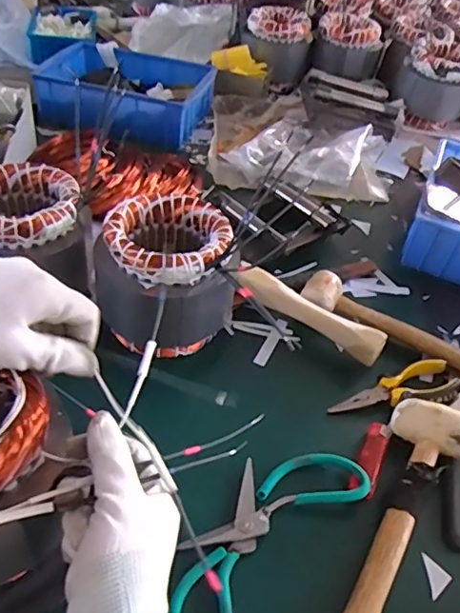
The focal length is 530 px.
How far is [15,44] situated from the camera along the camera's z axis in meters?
1.251

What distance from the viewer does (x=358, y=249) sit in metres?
0.804

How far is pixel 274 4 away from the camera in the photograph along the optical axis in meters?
1.226

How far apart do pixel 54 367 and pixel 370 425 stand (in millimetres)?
329

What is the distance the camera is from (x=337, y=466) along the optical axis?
50.3 cm

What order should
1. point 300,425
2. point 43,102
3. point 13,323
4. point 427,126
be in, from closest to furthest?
point 13,323
point 300,425
point 43,102
point 427,126

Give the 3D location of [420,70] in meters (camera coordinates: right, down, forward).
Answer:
(0.373, -0.461, 1.109)

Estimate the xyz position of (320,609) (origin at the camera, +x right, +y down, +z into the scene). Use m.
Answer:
(0.073, 0.245, 0.418)

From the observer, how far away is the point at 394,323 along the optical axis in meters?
0.649

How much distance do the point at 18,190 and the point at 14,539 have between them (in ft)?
1.377

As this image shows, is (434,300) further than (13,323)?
Yes

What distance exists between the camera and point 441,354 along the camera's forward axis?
0.629 m

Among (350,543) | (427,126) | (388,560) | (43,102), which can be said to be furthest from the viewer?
(427,126)

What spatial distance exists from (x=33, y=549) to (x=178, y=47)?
1.084 meters

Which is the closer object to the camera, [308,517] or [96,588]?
[96,588]

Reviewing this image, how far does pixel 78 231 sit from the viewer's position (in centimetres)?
59.0

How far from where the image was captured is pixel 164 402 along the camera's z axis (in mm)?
520

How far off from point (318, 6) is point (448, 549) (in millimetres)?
1198

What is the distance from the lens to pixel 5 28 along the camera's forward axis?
1198mm

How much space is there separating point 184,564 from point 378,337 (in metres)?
0.326

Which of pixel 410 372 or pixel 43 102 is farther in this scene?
pixel 43 102

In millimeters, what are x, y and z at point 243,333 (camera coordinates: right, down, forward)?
(15, 34, 636)

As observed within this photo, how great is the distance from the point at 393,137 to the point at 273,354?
678 millimetres
